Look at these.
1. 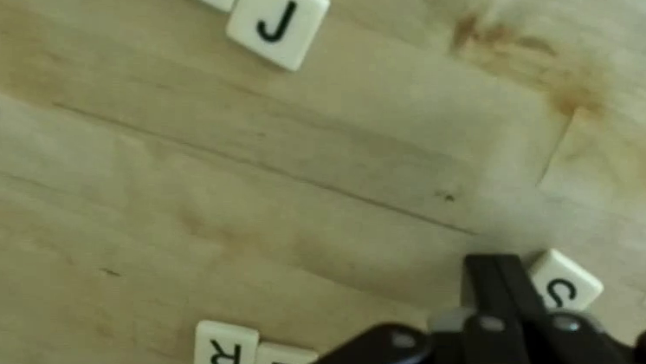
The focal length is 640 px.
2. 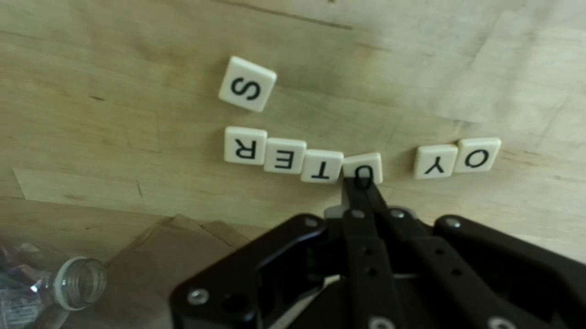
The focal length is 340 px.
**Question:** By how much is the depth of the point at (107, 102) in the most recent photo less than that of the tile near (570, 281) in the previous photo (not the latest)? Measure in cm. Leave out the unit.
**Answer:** 2.8

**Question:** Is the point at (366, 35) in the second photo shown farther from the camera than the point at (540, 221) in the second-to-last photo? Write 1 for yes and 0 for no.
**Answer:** 0

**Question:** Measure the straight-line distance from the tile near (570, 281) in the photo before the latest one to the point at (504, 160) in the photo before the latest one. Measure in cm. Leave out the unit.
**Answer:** 4.1

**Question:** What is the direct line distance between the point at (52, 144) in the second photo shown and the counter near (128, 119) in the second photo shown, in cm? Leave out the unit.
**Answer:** 4.1

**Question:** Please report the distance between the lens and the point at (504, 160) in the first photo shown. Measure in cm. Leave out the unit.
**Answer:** 15.8

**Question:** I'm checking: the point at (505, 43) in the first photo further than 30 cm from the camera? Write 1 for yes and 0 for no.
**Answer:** 0

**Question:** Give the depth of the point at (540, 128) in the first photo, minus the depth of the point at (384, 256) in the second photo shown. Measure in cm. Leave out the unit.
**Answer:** 5.9

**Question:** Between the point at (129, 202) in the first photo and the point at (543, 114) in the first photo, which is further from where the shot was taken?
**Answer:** point at (129, 202) in the first photo

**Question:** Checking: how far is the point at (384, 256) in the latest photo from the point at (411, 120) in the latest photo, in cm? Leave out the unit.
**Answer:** 7.8

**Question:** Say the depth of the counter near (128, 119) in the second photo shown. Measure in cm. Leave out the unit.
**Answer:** 14.7

